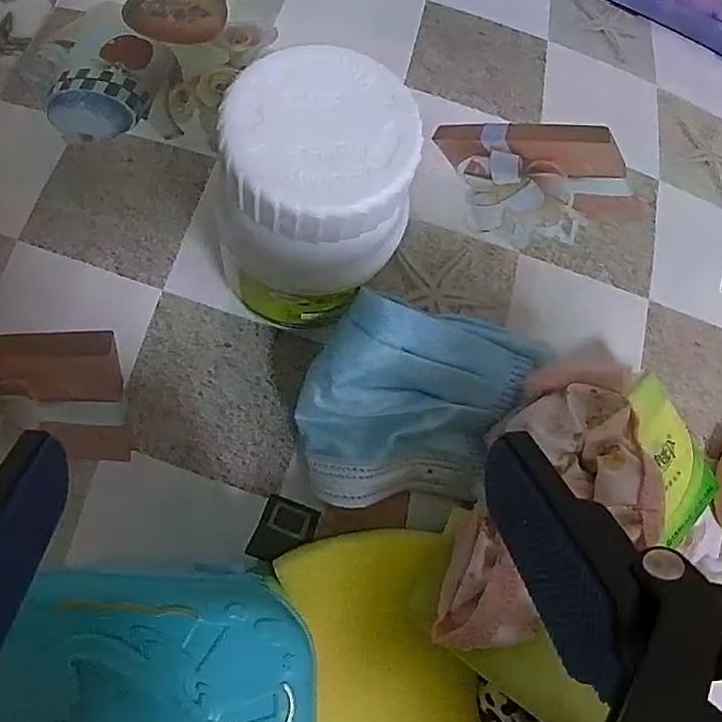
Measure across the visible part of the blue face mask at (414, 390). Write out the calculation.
Real span ≈ 7.1 cm
Edges: (352, 507), (455, 316)
Apparent span = √((455 - 352)² + (507 - 316)²) = 217 px
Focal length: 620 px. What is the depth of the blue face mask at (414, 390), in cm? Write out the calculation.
Depth = focal length × real span / apparent span = 620 × 7.1 / 217 = 20.3 cm
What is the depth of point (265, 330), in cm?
23.1
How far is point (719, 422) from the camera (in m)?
0.216
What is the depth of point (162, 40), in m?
0.276
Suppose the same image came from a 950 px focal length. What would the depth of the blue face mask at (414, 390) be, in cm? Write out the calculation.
Depth = focal length × real span / apparent span = 950 × 7.1 / 217 = 31.1 cm
